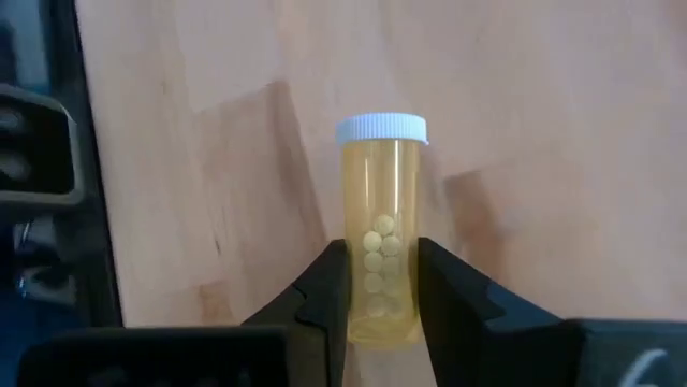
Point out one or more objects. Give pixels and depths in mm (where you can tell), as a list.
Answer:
- yellow pill bottle (383, 204): 116 mm
- white cap (383, 129)

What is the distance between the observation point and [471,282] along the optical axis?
0.075 metres

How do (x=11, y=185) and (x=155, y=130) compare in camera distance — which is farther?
(x=155, y=130)

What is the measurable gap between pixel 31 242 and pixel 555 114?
0.683ft

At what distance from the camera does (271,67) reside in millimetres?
135

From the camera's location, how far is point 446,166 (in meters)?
0.115

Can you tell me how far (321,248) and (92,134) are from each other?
12.0cm

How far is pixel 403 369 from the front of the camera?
112 mm

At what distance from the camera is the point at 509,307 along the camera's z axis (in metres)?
0.064

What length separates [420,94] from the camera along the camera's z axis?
0.119 meters

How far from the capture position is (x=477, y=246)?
4.34 inches

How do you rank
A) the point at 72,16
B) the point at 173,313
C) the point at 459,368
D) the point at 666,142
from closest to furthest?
the point at 459,368
the point at 666,142
the point at 173,313
the point at 72,16

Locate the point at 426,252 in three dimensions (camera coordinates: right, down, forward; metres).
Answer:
(0.021, 0.016, 0.094)

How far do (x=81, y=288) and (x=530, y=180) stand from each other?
0.180 m

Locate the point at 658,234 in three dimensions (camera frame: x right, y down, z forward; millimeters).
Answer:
(88, 12, 98)

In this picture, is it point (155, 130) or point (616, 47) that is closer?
point (616, 47)

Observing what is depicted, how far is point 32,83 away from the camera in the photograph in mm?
152

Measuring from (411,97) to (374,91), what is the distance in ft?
0.044
